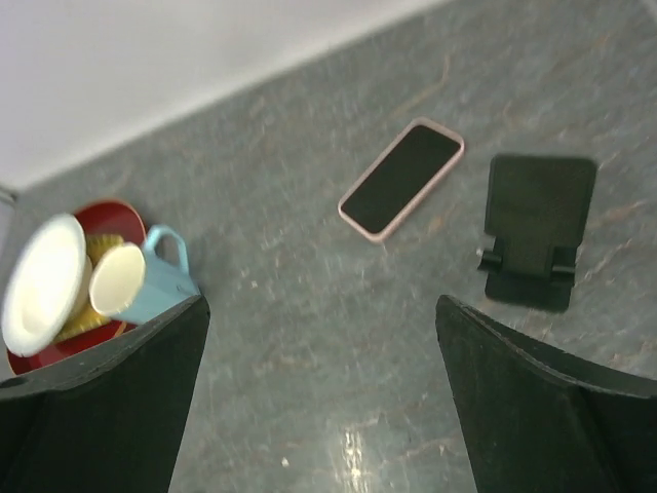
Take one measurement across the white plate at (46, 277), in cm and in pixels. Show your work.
Actual span: about 20.7 cm
Opposite edges: (16, 353), (73, 217)
Span in pixels = sqrt((73 - 16)^2 + (353 - 217)^2) = 147 px
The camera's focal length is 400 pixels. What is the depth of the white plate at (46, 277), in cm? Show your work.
Depth = focal length * actual span / span in pixels = 400 * 20.7 / 147 = 56.3 cm
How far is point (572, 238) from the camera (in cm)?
29.0
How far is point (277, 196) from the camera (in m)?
0.54
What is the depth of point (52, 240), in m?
0.62
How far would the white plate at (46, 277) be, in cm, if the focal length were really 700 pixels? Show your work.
Depth = focal length * actual span / span in pixels = 700 * 20.7 / 147 = 98.6 cm
